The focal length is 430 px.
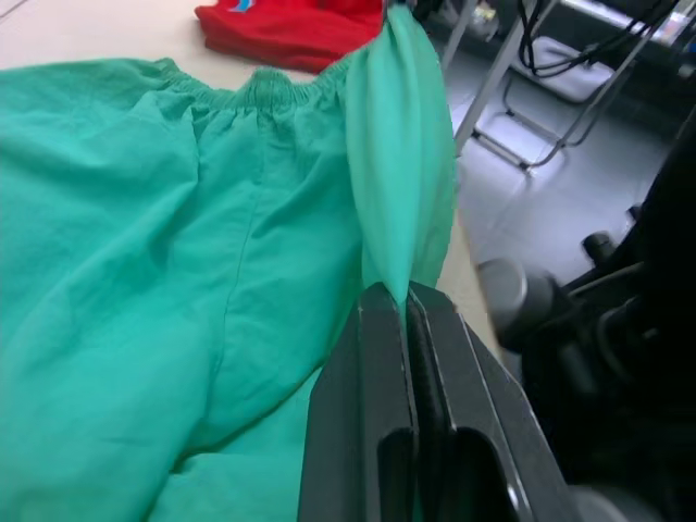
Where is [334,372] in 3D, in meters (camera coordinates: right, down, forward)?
(-0.002, 0.018, 0.068)

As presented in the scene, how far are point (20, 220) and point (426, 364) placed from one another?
20.6cm

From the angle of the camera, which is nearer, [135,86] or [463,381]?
[463,381]

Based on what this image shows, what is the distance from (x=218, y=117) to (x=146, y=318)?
13.6 centimetres

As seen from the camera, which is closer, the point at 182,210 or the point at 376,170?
the point at 376,170

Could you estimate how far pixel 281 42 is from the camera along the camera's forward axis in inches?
15.88

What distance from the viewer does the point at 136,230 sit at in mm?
192

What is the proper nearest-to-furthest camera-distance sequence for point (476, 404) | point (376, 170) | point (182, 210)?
point (476, 404), point (376, 170), point (182, 210)

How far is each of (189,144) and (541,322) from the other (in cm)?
36.3

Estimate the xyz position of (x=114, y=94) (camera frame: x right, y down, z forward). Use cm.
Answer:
(-14.1, -10.1, 25.7)

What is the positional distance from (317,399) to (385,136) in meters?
0.073

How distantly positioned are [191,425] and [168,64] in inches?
9.46

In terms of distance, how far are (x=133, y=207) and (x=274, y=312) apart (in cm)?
9.4

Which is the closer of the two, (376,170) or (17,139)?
(376,170)

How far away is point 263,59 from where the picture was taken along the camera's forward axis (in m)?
0.406

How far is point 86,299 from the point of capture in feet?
0.537

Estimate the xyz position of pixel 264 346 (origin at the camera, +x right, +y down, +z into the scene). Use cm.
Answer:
(-3.2, 3.4, 16.7)

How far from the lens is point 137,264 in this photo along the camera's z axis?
182 mm

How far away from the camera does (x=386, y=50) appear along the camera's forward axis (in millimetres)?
131

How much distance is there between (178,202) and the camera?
21.0cm

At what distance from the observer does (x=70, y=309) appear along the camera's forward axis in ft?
0.520

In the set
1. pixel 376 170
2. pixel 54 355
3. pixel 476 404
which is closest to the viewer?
pixel 476 404

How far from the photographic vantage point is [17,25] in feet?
1.165
